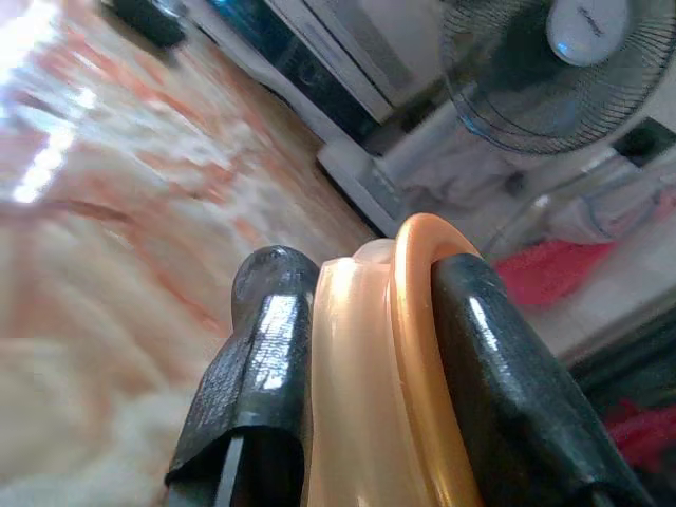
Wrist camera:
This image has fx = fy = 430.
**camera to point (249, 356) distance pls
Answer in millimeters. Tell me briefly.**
Looking through the camera, point (249, 356) is about 64 millimeters away.

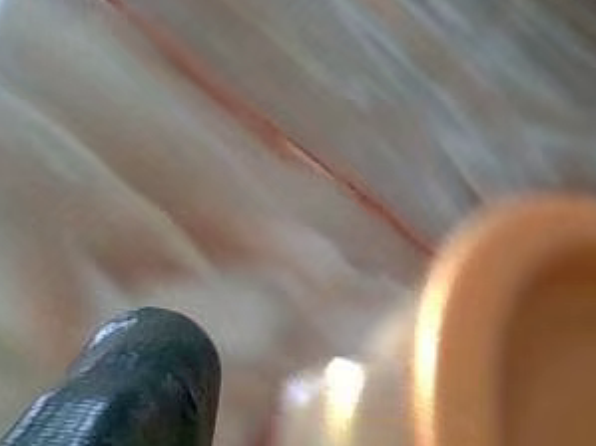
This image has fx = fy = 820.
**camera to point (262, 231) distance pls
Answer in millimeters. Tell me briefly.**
Looking through the camera, point (262, 231) is about 173 millimeters away.

